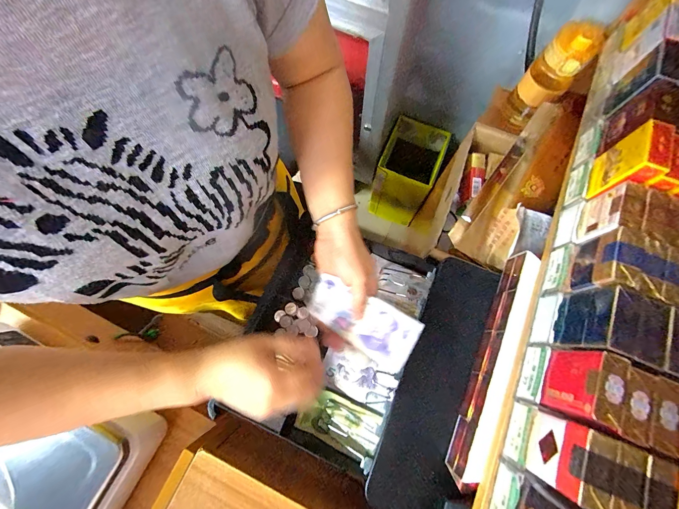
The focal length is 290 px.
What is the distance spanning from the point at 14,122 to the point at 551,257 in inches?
18.61

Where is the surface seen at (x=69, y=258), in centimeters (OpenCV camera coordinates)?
(-18.4, 0.3, 19.6)

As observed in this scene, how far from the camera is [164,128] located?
0.193 m

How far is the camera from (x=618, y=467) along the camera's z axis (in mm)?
212

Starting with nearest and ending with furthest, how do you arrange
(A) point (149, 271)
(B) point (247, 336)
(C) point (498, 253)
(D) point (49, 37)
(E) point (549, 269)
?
(D) point (49, 37)
(A) point (149, 271)
(B) point (247, 336)
(E) point (549, 269)
(C) point (498, 253)

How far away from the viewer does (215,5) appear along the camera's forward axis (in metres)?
0.181

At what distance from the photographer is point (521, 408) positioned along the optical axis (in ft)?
0.966

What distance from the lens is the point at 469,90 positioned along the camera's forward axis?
2.699 ft

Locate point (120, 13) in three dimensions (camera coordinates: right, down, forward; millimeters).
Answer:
(-115, -127, 151)

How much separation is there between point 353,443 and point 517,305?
0.940 feet

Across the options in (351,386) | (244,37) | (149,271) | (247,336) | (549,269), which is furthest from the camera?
(351,386)

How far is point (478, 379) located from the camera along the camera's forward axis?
0.357m

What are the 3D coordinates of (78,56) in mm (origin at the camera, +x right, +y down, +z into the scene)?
(-136, -103, 150)

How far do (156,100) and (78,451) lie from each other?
436mm

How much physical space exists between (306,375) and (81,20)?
30.0cm

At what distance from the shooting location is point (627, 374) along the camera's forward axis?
9.05 inches

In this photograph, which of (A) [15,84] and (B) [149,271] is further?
(B) [149,271]

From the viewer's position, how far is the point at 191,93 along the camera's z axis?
0.193m

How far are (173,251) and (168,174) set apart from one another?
3.30 inches

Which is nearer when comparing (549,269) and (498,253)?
(549,269)

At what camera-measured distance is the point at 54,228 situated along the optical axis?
181 mm

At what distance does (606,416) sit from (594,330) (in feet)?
0.230

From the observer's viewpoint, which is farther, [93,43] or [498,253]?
[498,253]
